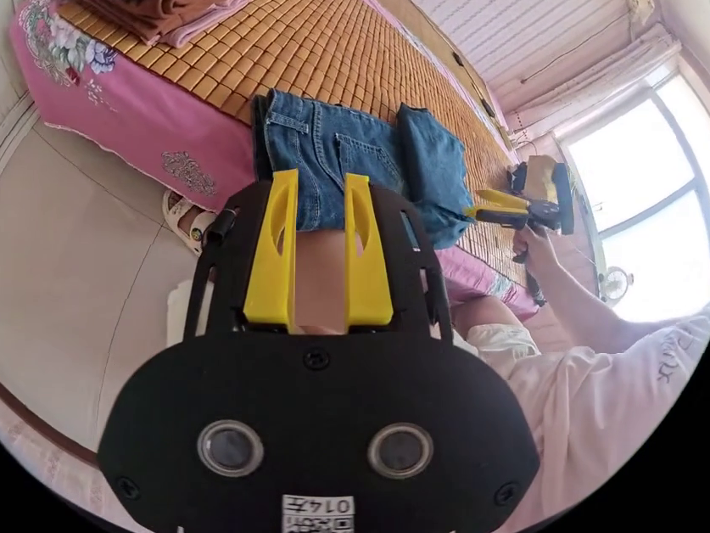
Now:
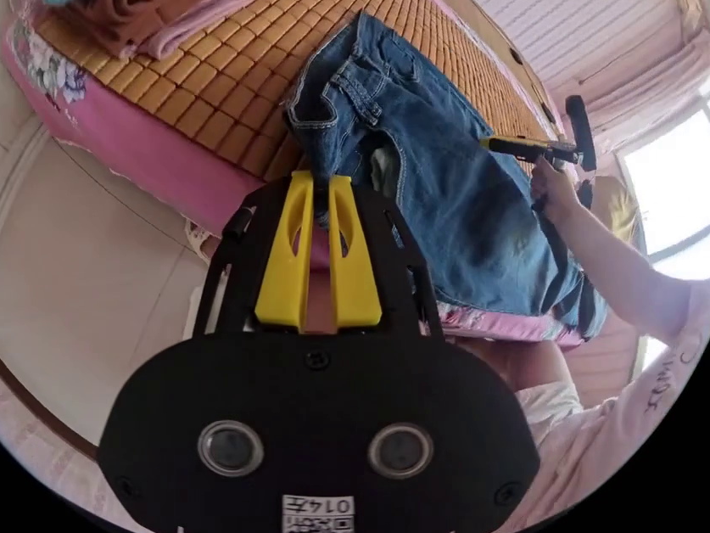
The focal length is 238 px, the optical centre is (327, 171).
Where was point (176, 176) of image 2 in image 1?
[188, 128]
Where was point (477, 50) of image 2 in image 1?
[418, 53]
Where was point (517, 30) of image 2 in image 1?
[463, 35]
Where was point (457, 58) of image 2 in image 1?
[396, 59]
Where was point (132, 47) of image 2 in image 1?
[158, 36]
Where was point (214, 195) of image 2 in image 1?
[216, 141]
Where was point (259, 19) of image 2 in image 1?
[242, 25]
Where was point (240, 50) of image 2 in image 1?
[231, 46]
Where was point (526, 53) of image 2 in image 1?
[470, 56]
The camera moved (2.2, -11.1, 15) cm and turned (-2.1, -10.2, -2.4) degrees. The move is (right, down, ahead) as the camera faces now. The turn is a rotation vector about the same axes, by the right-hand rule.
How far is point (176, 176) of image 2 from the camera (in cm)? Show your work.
In image 1: (188, 128)
Lens distortion: too large to triangulate
Estimated depth ≈ 28.5 cm
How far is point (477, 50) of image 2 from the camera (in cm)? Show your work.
In image 1: (418, 53)
Lens distortion: too large to triangulate
Estimated depth ≈ 96.4 cm
